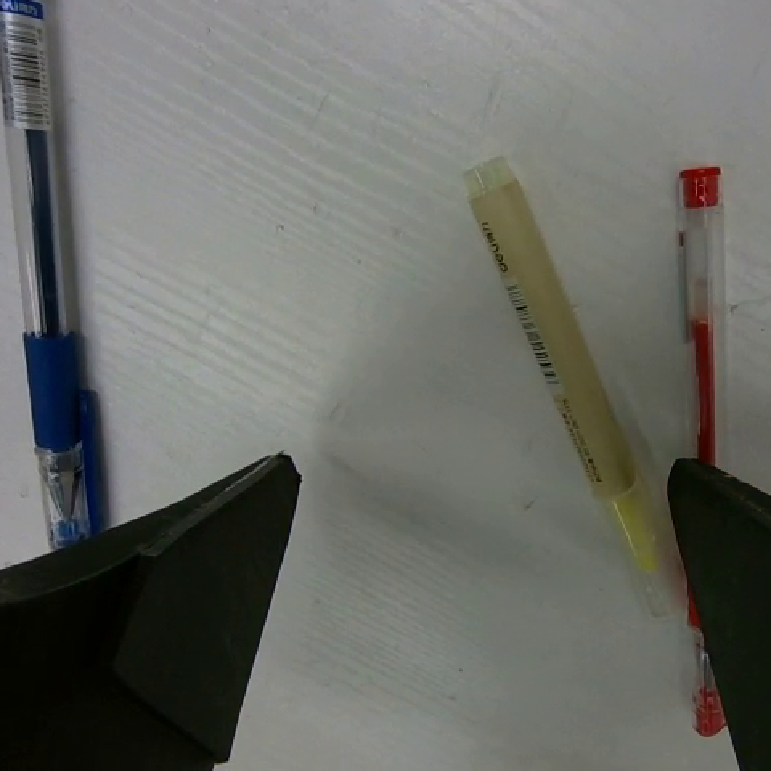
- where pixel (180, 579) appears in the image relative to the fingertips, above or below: below
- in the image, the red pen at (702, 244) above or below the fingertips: above
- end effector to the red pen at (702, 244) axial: 3.1 cm
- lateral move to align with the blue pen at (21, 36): left: 9.7 cm
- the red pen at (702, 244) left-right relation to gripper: right
